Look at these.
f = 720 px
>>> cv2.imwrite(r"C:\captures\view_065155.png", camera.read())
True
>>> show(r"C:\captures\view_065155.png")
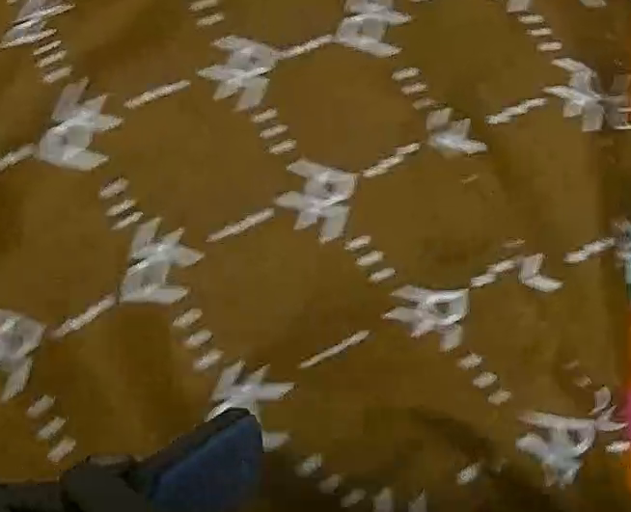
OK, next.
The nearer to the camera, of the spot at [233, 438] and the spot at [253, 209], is the spot at [233, 438].
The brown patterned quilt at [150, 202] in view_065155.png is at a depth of 0.283 m.
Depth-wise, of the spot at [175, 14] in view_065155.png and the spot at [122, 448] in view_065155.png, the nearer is the spot at [122, 448] in view_065155.png.
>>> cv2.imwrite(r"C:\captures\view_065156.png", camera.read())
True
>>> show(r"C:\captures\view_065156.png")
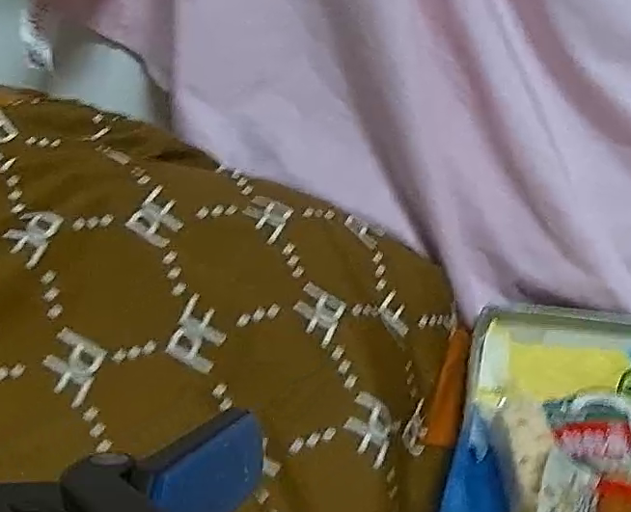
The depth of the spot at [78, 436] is 0.320 m.
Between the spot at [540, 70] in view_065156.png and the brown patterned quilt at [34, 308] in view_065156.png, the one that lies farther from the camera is the spot at [540, 70] in view_065156.png.
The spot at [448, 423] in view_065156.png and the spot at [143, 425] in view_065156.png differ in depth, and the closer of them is the spot at [143, 425] in view_065156.png.
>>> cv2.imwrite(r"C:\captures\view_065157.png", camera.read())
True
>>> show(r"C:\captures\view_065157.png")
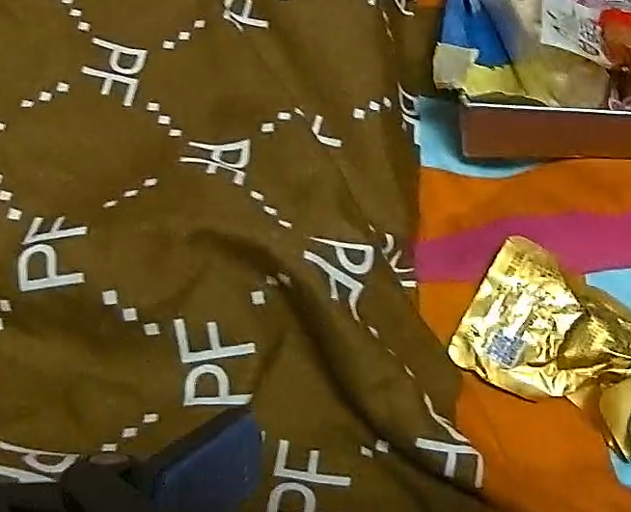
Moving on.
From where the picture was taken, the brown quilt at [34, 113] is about 0.272 m away.
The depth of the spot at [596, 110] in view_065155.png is 0.310 m.
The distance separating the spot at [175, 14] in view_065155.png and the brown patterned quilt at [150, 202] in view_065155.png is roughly 0.089 m.
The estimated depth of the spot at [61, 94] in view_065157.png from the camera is 0.281 m.
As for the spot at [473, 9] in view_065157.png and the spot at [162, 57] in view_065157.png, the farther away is the spot at [473, 9] in view_065157.png.
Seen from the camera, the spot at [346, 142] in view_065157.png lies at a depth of 0.316 m.
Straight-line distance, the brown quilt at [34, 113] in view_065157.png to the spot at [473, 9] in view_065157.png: 0.249 m.
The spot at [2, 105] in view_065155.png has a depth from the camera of 0.284 m.
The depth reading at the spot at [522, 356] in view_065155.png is 0.239 m.
